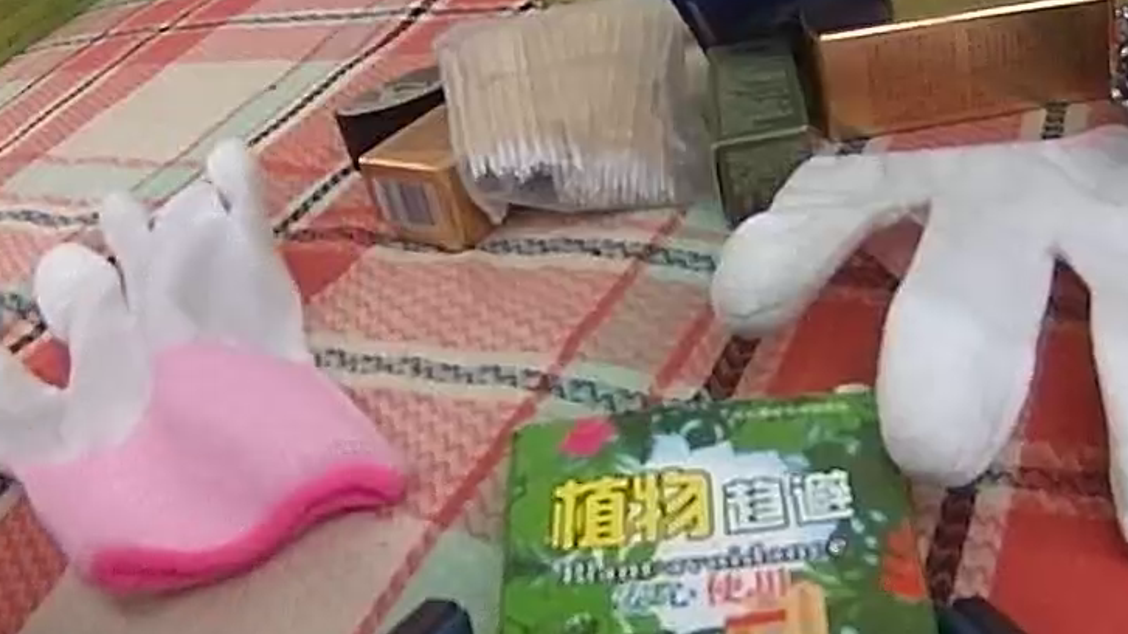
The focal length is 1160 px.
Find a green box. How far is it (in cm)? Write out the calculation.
Location: (706, 603)
Endpoints: (499, 623), (927, 588)
Size in pixels = √((927 - 499)² + (623 - 588)²) = 429 px
Actual size ≈ 5.2 cm
Depth = focal length × actual size / size in pixels = 1160 × 5.2 / 429 = 14.1 cm
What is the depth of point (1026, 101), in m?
0.292
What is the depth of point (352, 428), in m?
0.211
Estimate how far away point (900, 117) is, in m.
0.291
